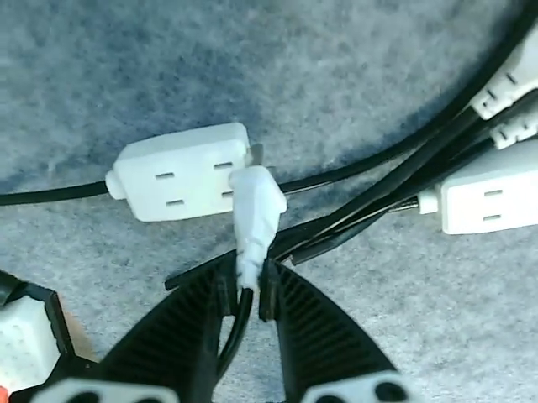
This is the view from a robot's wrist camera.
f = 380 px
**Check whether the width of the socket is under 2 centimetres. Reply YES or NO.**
NO

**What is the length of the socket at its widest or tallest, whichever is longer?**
5.8 centimetres

